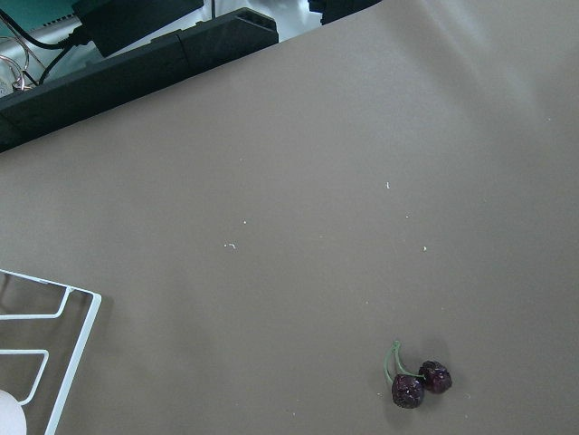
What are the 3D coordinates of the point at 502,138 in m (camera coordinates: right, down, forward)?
(0.221, -0.085, 0.437)

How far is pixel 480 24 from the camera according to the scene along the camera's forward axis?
48.2 cm

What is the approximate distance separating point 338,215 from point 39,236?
0.290m

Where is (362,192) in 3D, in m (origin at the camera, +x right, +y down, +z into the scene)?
(0.072, -0.027, 0.418)

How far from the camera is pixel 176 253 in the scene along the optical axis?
0.400 metres

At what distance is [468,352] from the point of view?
0.372m

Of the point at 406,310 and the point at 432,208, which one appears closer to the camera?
the point at 406,310

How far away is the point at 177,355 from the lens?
0.371 m

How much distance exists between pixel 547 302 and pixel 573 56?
283 millimetres

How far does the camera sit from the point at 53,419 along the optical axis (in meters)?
0.352

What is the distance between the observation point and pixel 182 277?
393 mm

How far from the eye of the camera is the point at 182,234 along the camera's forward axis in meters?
0.406

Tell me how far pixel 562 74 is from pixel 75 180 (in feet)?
1.741

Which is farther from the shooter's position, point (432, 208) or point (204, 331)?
point (432, 208)

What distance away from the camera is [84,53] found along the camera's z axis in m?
0.582

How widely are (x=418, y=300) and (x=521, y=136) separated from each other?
0.209m

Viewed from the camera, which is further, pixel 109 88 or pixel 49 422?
pixel 109 88

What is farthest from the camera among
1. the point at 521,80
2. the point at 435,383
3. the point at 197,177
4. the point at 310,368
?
the point at 521,80

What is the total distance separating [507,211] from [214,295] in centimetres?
29.4

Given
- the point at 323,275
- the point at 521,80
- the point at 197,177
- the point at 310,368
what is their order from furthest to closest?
1. the point at 521,80
2. the point at 197,177
3. the point at 323,275
4. the point at 310,368

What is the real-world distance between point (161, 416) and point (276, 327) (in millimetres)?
121

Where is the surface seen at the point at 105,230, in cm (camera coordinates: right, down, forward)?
(-17.8, 1.0, 40.7)

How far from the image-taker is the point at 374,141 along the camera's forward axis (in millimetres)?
436
